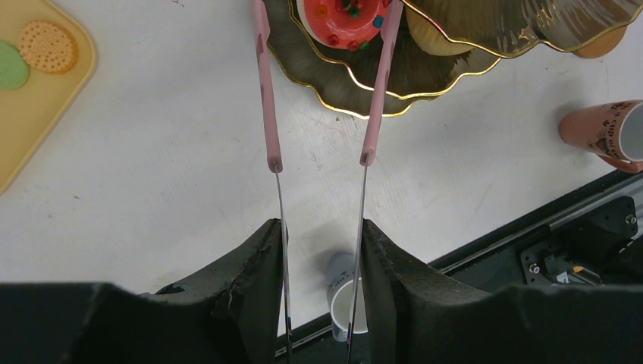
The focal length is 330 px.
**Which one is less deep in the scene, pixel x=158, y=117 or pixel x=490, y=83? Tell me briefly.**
It's pixel x=158, y=117.

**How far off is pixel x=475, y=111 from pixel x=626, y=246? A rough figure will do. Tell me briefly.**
It comes to 260 mm.

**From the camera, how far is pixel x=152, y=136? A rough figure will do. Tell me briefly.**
360 mm.

